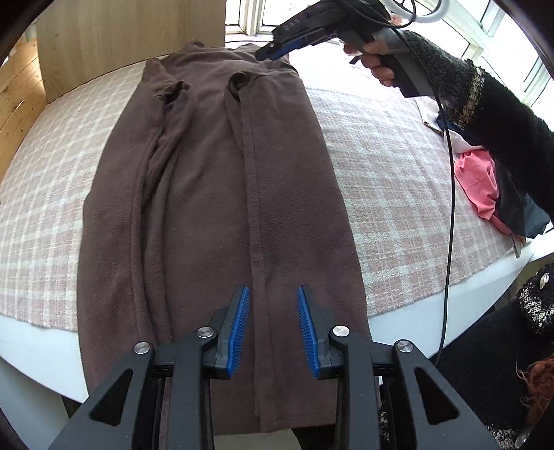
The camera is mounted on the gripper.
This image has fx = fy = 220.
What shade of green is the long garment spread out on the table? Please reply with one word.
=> Brown
Work out how far the surface at [364, 189] is from the camera's viewpoint. Report lengths in meters. Answer in JSON.
=> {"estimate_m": 0.209}
Which sits in front relative to the camera, the long dark brown garment at [221, 207] or the surface at [327, 339]? Answer in JSON.
=> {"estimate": "surface at [327, 339]"}
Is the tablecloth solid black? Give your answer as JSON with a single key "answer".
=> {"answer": "no"}
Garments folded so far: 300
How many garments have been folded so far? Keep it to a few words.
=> 300 garments
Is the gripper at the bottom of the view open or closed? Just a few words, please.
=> It is open
